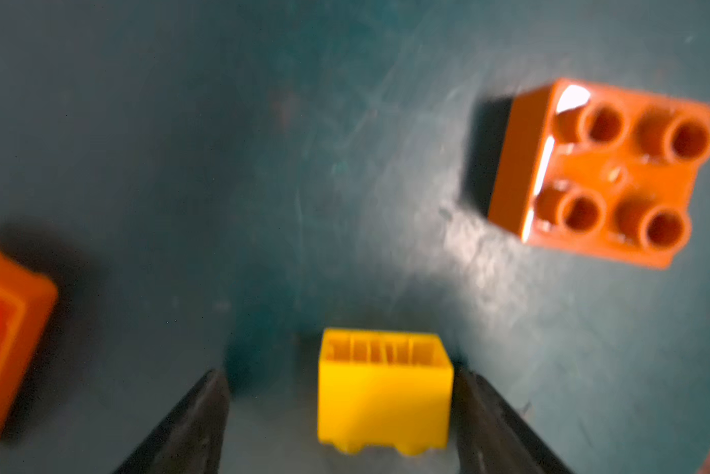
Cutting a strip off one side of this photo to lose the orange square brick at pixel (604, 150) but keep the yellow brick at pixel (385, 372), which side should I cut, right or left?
Right
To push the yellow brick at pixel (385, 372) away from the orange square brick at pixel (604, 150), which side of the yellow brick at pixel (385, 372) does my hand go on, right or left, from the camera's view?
Right
